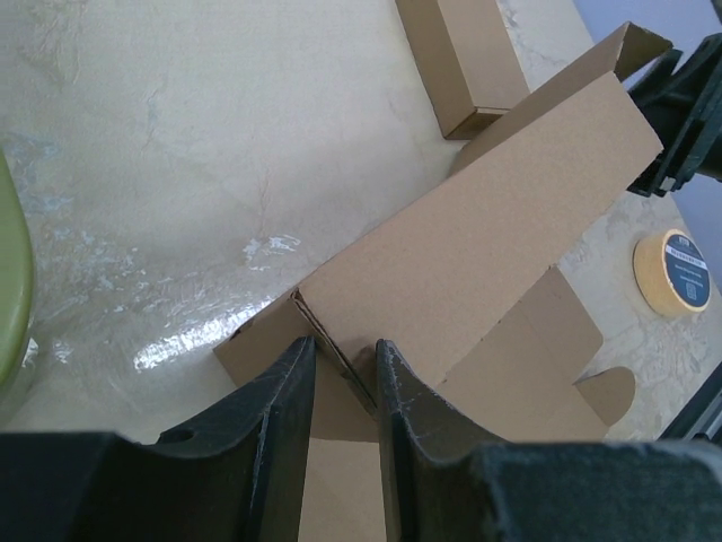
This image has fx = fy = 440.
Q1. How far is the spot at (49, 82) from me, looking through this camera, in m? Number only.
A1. 0.292

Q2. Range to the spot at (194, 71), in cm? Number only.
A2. 34.4

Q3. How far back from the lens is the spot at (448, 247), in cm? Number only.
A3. 17.8

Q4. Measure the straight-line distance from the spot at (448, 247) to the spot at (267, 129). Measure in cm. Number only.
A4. 24.2

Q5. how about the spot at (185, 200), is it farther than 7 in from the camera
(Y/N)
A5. Y.

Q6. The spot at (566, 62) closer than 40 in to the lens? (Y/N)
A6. Y.

